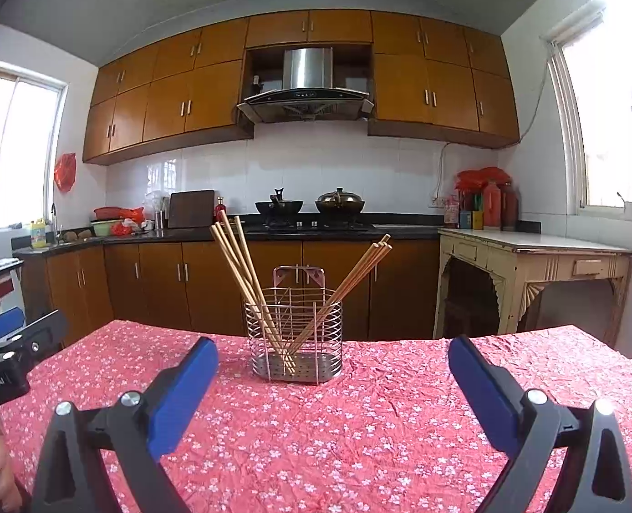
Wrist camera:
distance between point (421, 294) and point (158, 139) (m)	2.08
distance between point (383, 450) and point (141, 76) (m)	2.64
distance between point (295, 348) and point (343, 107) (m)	1.69
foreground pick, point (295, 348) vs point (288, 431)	point (288, 431)
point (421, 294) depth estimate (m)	1.53
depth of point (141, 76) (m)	1.60
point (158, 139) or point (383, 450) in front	point (383, 450)
